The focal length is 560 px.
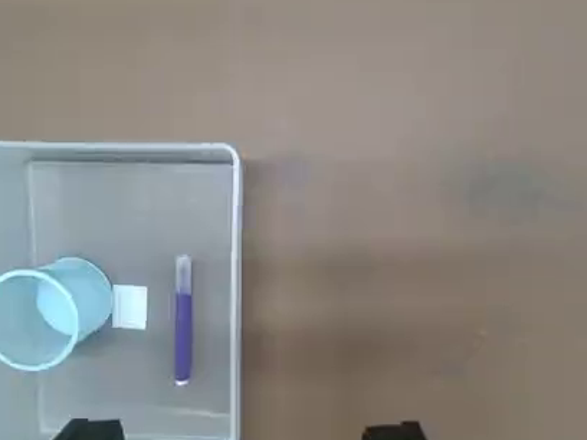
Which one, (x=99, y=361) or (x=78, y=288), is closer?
(x=78, y=288)

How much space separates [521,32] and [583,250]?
0.729ft

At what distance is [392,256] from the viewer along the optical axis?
0.56m

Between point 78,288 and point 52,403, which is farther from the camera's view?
point 52,403

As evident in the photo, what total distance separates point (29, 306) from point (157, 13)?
1.043ft

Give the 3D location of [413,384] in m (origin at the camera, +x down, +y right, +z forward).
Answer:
(0.172, 0.125, 0.570)

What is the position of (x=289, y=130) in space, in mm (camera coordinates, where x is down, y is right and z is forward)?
(-88, -4, 555)

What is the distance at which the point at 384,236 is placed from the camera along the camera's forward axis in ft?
1.84

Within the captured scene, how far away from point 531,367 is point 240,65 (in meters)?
0.42

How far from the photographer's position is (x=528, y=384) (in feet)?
1.86

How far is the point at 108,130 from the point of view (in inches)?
21.96

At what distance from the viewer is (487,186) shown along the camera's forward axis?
1.821ft

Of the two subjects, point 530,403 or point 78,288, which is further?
point 530,403

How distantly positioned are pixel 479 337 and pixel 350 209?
0.19m

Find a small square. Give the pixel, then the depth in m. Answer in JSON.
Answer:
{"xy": [130, 306], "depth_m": 0.567}

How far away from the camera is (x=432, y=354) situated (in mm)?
568

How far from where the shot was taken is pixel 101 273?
1.848ft

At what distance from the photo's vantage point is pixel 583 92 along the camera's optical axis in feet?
1.80
